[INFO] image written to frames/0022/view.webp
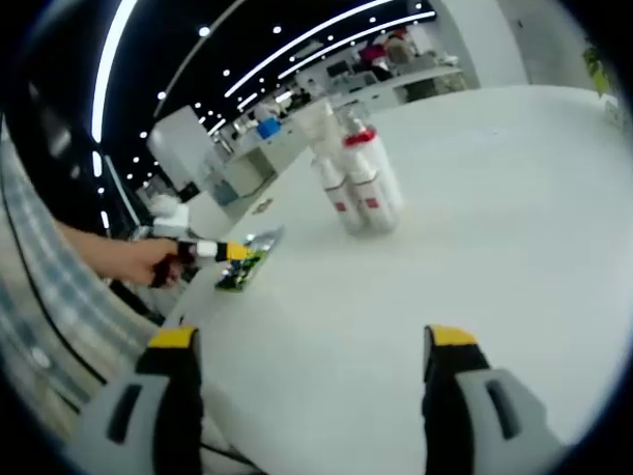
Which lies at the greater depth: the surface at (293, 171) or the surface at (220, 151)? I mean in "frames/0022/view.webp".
the surface at (220, 151)
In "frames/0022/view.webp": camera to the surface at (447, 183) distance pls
0.9 feet
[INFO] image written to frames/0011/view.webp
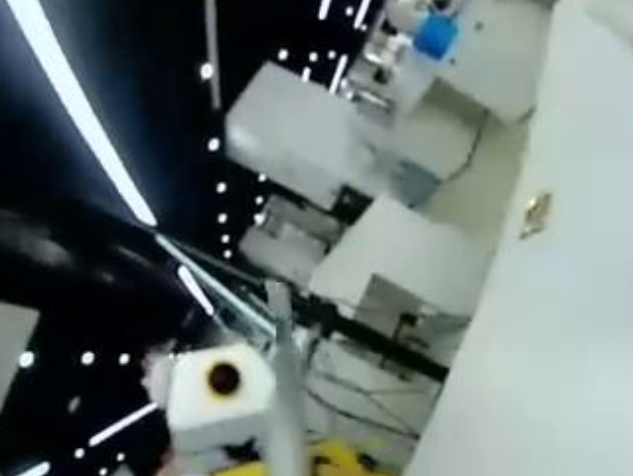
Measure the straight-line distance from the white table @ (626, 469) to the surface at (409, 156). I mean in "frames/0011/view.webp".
11.9 feet
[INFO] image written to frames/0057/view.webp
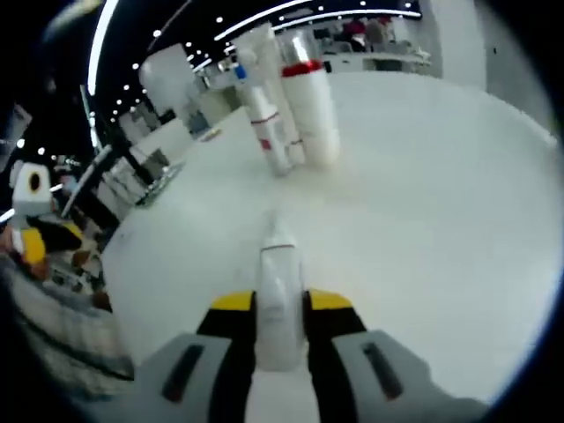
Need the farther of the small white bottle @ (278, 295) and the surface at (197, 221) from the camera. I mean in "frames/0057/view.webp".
the surface at (197, 221)
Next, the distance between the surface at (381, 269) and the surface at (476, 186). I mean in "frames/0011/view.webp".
4.9 feet
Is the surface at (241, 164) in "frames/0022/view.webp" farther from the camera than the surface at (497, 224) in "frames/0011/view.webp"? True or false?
true
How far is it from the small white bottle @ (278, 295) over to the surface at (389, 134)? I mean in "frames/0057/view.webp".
0.9 feet
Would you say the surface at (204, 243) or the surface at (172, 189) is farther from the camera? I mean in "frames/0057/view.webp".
the surface at (172, 189)
